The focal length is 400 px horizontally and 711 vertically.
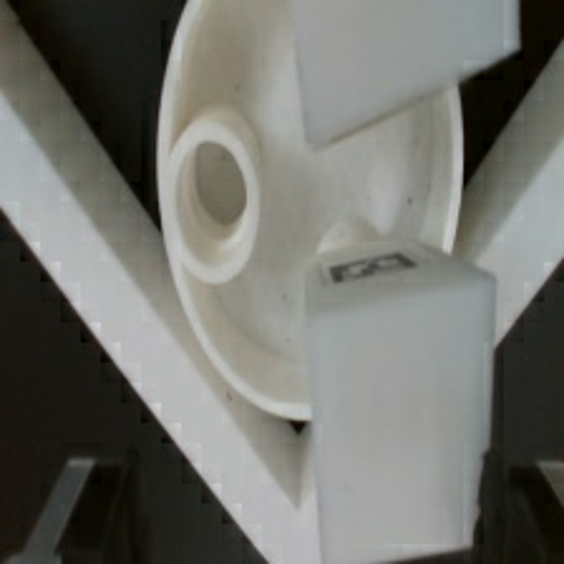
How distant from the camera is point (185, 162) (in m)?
0.14

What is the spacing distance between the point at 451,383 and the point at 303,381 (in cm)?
9.0

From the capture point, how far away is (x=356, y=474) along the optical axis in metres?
0.08

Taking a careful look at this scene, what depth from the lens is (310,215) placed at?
0.15m

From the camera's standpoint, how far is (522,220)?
0.13 m

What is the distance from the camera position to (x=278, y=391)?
155mm

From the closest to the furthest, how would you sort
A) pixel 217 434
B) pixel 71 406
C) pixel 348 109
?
pixel 348 109 < pixel 217 434 < pixel 71 406

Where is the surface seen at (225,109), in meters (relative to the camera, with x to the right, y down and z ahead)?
(-0.021, -0.033, 0.140)

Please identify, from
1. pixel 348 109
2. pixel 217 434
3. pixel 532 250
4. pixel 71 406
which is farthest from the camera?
pixel 71 406

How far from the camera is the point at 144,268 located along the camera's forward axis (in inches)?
5.97

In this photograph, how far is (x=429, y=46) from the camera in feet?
0.20

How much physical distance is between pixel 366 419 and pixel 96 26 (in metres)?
0.14

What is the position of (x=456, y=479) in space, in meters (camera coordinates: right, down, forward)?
(0.034, 0.023, 0.081)

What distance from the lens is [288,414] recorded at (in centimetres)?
15.3

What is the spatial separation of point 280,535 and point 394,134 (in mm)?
102

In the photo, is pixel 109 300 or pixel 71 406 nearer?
pixel 109 300

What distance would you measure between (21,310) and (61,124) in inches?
2.51

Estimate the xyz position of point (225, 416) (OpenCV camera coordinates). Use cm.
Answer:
(-2.4, 3.0, 15.4)

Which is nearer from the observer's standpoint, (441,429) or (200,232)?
(441,429)

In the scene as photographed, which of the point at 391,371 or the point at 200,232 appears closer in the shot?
the point at 391,371

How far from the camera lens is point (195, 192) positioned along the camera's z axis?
154mm

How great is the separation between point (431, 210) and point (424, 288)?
0.08m

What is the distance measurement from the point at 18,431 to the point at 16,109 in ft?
0.35
